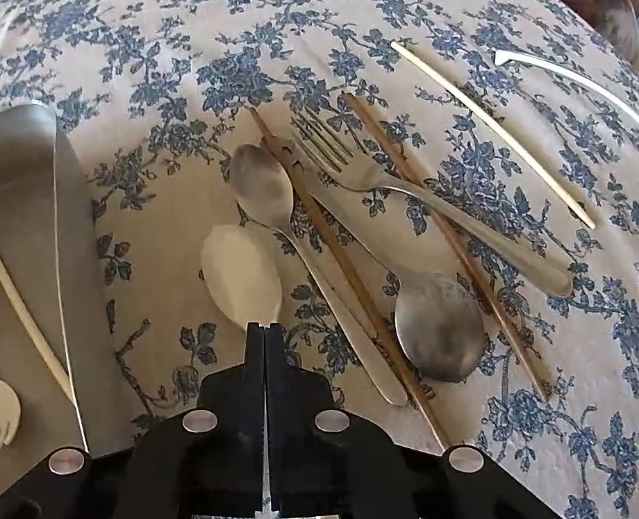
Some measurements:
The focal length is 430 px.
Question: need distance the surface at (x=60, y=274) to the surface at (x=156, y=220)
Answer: roughly 81 millimetres

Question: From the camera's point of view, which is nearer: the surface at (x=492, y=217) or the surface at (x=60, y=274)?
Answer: the surface at (x=60, y=274)

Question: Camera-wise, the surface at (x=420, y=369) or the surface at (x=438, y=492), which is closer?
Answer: the surface at (x=438, y=492)

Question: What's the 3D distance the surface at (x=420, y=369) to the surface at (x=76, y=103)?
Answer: roughly 266 millimetres

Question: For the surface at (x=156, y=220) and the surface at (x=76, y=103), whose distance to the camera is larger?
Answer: the surface at (x=76, y=103)

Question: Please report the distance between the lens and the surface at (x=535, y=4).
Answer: roughly 377 millimetres

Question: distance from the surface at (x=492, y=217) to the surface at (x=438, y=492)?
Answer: roughly 182 millimetres

